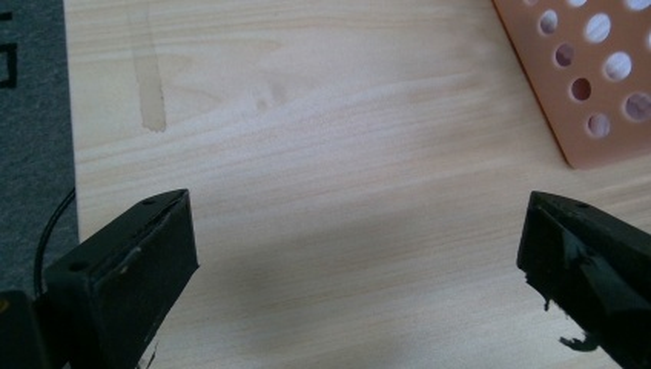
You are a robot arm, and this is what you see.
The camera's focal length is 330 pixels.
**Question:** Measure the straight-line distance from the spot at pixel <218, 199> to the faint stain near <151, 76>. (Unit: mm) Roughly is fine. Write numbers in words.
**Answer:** sixty-two millimetres

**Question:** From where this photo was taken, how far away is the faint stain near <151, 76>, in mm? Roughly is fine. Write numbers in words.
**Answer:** one hundred forty-one millimetres

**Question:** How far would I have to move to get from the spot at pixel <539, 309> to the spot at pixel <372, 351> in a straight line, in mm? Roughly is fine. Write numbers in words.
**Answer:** sixty-nine millimetres

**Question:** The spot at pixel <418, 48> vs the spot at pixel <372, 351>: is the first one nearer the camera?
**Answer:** nope

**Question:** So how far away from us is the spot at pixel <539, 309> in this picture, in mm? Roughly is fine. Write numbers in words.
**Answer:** one hundred thirty millimetres

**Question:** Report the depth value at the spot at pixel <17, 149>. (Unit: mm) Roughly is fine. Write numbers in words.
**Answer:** seven hundred fifty-nine millimetres

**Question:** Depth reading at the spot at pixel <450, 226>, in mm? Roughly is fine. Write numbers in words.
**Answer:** one hundred thirty-five millimetres

